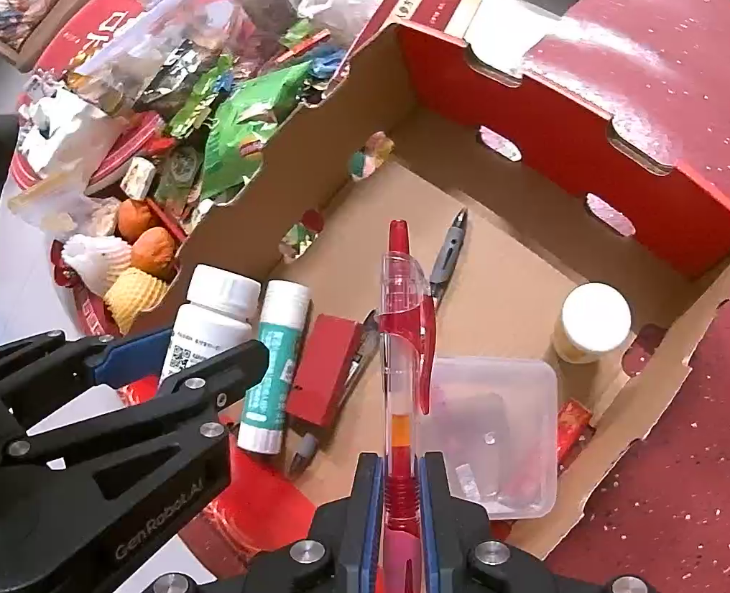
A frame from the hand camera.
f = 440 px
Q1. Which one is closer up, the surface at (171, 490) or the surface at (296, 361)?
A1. The surface at (171, 490).

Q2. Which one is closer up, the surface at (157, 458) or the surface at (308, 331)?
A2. The surface at (157, 458).

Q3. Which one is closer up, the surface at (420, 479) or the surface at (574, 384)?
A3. The surface at (420, 479).

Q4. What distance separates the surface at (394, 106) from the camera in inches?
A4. 12.1 in.

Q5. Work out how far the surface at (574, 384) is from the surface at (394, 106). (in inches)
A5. 9.0 in.

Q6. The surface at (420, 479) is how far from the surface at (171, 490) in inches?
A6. 2.4 in.

